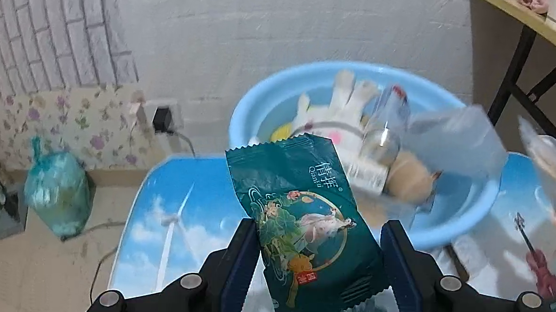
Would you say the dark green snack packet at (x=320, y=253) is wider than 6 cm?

No

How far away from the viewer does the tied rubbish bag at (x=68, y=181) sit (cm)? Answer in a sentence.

I'd say 72.6 cm.

